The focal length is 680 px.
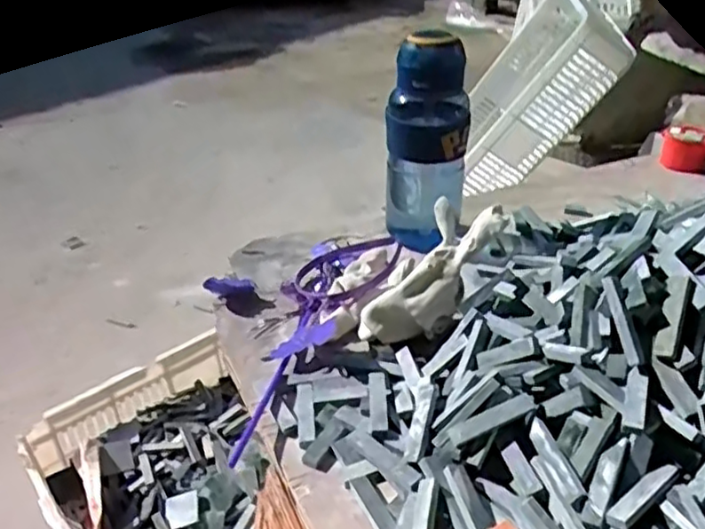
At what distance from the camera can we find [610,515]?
40.2 centimetres

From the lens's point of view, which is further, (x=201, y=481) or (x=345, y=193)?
(x=345, y=193)

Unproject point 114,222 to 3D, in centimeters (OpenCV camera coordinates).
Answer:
(-41.2, -7.3, 117.4)

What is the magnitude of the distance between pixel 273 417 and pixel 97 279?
2.378ft

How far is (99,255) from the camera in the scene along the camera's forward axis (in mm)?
1164

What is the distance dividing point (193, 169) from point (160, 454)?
42.7cm

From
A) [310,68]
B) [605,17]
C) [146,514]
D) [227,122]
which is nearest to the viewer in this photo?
[146,514]

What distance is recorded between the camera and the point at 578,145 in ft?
5.24

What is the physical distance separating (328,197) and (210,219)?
275mm

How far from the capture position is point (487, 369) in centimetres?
49.5

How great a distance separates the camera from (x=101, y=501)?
2.896ft

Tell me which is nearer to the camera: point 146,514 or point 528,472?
point 528,472

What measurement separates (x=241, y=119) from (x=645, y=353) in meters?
0.74

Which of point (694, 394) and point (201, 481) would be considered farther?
point (201, 481)

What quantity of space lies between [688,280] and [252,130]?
2.533 feet

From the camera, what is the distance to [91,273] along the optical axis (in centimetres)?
113.8

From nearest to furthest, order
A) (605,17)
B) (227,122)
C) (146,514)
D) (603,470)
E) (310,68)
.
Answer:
(603,470) → (146,514) → (227,122) → (310,68) → (605,17)

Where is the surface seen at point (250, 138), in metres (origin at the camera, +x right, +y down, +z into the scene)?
(-0.164, -0.204, 1.088)

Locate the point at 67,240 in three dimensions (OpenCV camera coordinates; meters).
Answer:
(-0.469, -0.040, 1.111)

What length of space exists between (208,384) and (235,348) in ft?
1.57

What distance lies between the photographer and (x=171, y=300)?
1.17m

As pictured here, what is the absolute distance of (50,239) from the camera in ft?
3.58

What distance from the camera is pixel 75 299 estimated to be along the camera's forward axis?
42.77 inches
